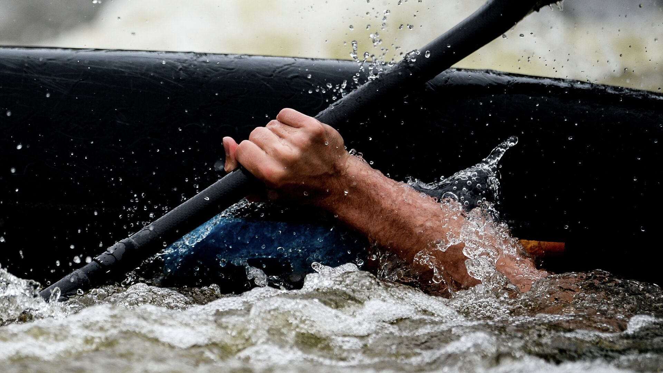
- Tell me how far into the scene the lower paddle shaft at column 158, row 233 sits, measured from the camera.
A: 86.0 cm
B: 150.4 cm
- A: 86.0 cm
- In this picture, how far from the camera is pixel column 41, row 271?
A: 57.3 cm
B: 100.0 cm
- B: 100.0 cm
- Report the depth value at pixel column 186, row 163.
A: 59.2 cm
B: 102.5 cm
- B: 102.5 cm
